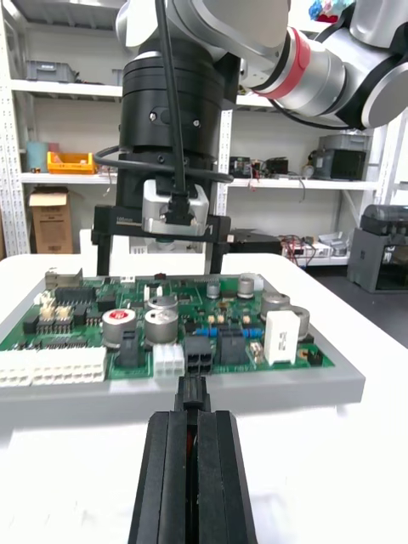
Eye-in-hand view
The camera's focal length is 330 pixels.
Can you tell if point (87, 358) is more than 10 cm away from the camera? Yep.
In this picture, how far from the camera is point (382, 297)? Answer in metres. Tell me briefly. Point (382, 297) has a depth from the camera of 2.296 m.
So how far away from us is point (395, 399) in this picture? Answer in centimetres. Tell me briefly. In camera coordinates, point (395, 399) has a depth of 34.2 cm.
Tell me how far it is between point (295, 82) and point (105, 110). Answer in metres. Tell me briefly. A string stretched from point (295, 82) to point (105, 110) would measure 2.439 m.
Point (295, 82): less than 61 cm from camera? Yep.
